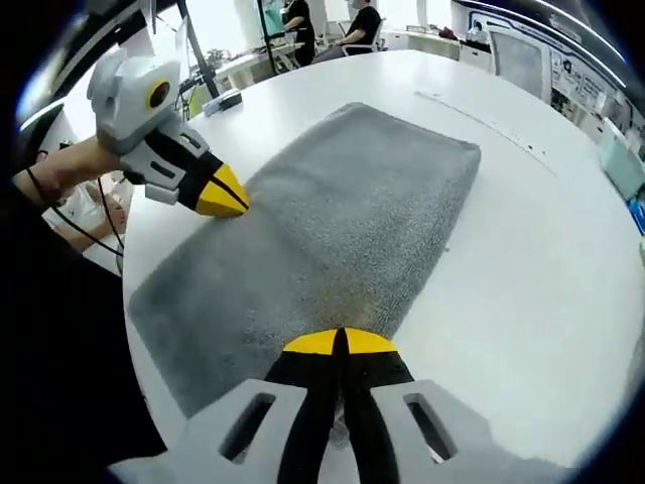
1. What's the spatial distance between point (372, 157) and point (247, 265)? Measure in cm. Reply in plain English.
Best guess: 15.2 centimeters.
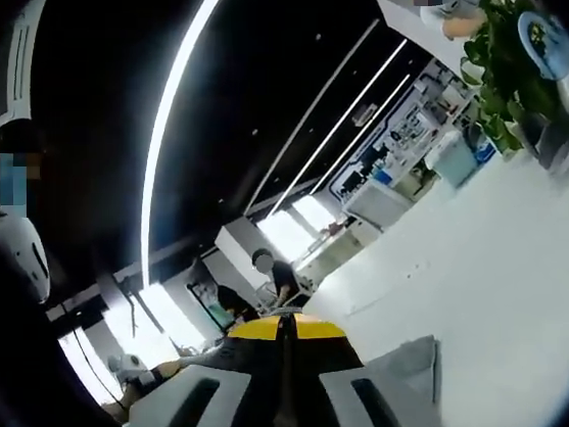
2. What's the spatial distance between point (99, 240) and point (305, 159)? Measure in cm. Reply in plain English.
Best guess: 471.7 centimeters.
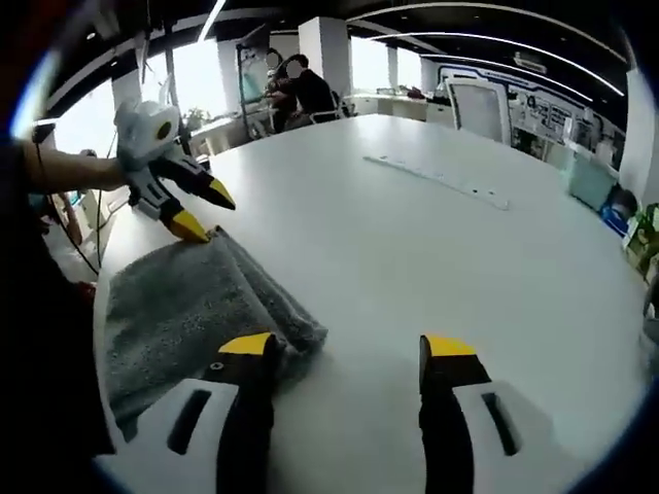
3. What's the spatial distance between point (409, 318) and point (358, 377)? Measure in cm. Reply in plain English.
Best guess: 5.9 centimeters.
